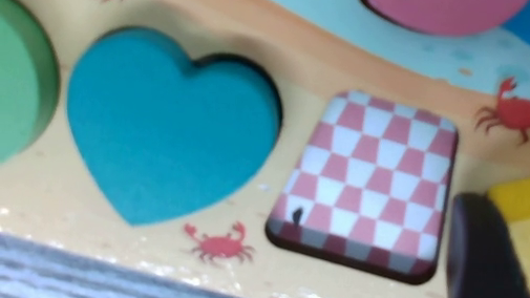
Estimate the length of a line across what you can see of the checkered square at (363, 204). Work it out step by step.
Real span: about 3.3 cm
Endpoints: (346, 265), (392, 103)
Span in pixels = sqrt((392 - 346)^2 + (265 - 103)^2) = 168 px
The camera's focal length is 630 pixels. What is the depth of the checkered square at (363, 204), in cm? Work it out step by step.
Distance from the camera = focal length * real span / span in pixels = 630 * 3.3 / 168 = 12.4 cm
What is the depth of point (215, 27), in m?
0.108
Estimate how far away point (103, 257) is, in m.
0.120
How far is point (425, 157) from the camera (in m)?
0.118
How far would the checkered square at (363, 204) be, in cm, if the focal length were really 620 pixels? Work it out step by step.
Distance from the camera = focal length * real span / span in pixels = 620 * 3.3 / 168 = 12.2 cm
